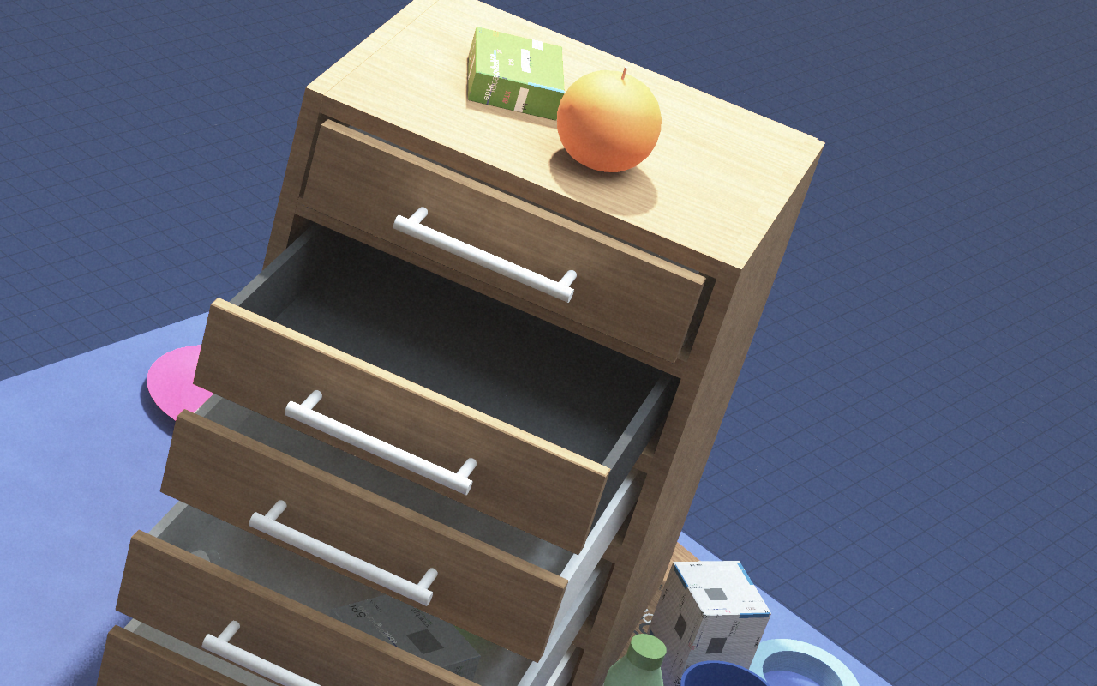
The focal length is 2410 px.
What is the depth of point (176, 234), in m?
4.214
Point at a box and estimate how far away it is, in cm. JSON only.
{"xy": [708, 616], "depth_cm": 201.8}
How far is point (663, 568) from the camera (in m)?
2.208
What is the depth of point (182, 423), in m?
1.794
